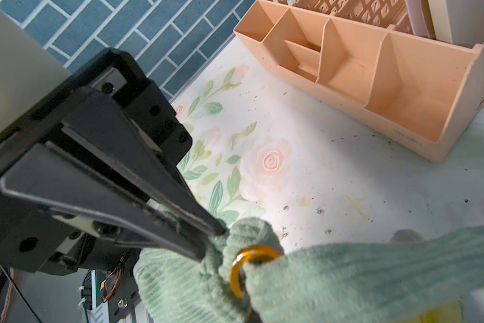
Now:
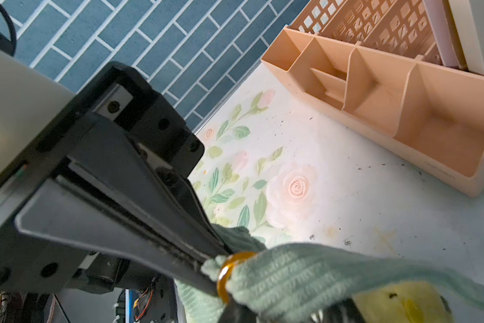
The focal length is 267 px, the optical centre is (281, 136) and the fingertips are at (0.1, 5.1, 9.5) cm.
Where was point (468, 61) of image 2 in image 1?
[436, 30]
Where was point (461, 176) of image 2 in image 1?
[427, 142]
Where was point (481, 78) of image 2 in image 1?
[447, 46]
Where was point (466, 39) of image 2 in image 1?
[435, 7]
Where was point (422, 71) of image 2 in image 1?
[393, 41]
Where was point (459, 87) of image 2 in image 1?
[427, 56]
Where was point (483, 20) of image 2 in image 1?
out of view
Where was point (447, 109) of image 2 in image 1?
[416, 78]
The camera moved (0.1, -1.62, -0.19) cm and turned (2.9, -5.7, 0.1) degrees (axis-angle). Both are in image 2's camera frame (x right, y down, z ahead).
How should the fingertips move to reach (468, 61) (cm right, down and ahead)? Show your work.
In image 1: (436, 30)
Lens distortion: small, but non-square pixels can throw off triangulation
Depth by eye ≈ 22.3 cm
Right of the camera ≈ 15.6 cm
Down from the camera ≈ -5.9 cm
Offset = (right, down, depth) - fingertips = (15.6, -5.9, 22.3) - (0.1, 5.1, 9.5) = (15.5, -11.0, 12.8) cm
Would the fingertips close on that exact spot? no
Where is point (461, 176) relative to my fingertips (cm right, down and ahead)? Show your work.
In image 1: (427, 142)
Lens distortion: small, but non-square pixels can throw off triangulation
Depth by eye ≈ 23.8 cm
Right of the camera ≈ 16.0 cm
Down from the camera ≈ 3.3 cm
Offset = (right, down, depth) - fingertips = (16.0, 3.3, 23.8) - (0.1, 5.1, 9.5) = (15.9, -1.8, 14.3) cm
Would the fingertips close on that exact spot? no
